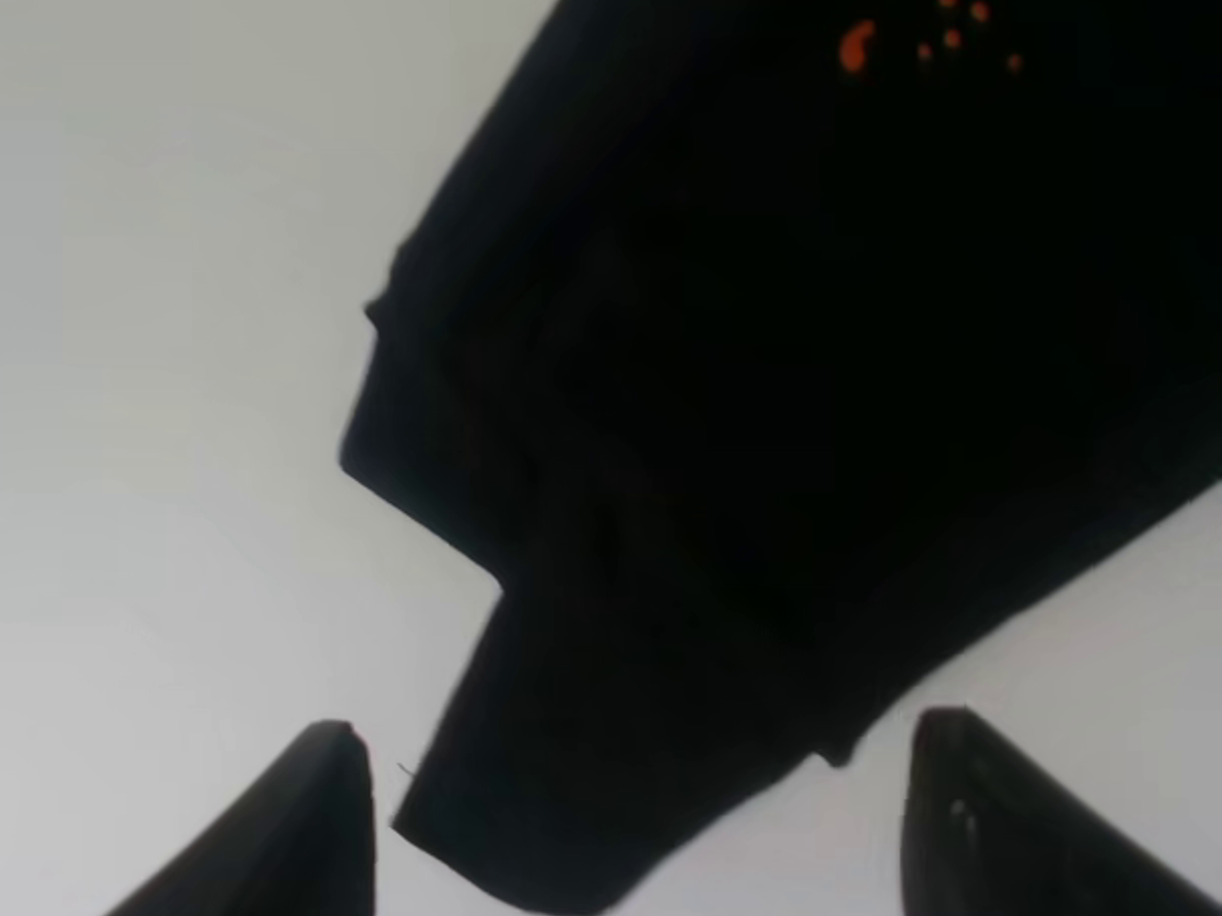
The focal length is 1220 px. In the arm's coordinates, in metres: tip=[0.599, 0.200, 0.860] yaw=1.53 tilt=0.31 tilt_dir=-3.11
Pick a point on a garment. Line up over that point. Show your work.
Garment: at (790, 351)
Going straight down, the gripper lands at: (618, 570)
Error right in the picture ≈ 0.031 m
Error up in the picture ≈ 0.041 m
Picture right, in the arm's axes = (cos(yaw), sin(yaw)) = (cos(1.53), sin(1.53)) = (0.041, 0.999)
Picture up, in the arm's axes = (-sin(yaw), cos(yaw)) = (-0.999, 0.041)
Move = error right · picture right + error up · picture up = 0.031 · (0.041, 0.999) + 0.041 · (-0.999, 0.041) = (-0.040, 0.033) m
New position = tip + move = (0.599, 0.200) + (-0.040, 0.033) = (0.559, 0.233) m
Distance to move = √((-0.040)² + 0.033²) = 0.052 m
Lined up to begin with (within 0.02 m)? 0.052 ≥ 0.02, so no
